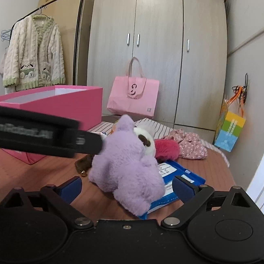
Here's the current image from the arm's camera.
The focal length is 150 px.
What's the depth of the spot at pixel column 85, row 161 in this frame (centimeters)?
That's 24.2 centimeters.
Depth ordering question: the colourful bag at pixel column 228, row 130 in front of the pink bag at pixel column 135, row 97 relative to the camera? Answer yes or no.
yes
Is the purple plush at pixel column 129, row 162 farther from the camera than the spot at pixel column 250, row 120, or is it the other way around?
I'd go with the spot at pixel column 250, row 120.
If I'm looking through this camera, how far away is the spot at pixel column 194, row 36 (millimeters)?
About 859 millimeters from the camera.
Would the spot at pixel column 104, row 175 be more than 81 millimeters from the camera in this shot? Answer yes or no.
yes
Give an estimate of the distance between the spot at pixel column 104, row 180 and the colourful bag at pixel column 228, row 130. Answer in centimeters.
They're about 68.3 centimeters apart.
